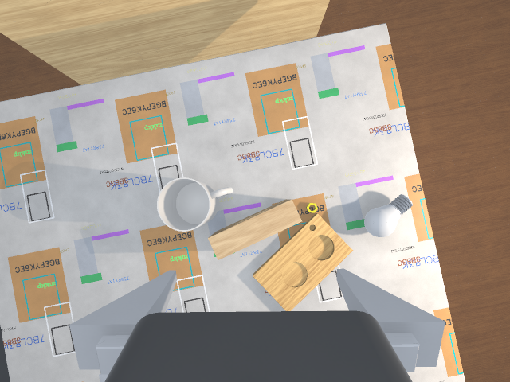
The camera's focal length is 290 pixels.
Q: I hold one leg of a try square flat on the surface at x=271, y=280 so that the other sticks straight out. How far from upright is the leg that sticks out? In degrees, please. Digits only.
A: 0
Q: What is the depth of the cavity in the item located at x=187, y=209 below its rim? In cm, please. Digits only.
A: 9
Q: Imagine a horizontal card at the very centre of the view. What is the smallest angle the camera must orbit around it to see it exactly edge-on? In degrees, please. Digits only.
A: 88
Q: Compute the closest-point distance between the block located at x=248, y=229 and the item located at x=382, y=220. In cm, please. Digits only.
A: 11
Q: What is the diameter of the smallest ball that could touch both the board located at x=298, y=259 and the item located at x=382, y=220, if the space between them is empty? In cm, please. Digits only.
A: 4
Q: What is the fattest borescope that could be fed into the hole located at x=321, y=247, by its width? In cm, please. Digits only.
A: 4
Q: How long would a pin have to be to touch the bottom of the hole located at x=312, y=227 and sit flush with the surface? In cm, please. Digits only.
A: 1
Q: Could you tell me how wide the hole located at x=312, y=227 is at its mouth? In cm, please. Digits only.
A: 1
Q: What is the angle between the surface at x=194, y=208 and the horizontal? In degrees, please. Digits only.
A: 0
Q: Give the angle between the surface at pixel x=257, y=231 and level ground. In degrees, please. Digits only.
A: 0
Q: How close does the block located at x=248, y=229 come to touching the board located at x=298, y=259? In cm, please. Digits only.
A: 2
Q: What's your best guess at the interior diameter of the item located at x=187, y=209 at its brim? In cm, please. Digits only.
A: 7
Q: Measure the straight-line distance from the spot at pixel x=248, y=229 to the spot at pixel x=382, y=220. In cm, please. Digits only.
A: 21
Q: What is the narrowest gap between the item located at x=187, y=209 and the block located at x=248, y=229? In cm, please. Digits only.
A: 2
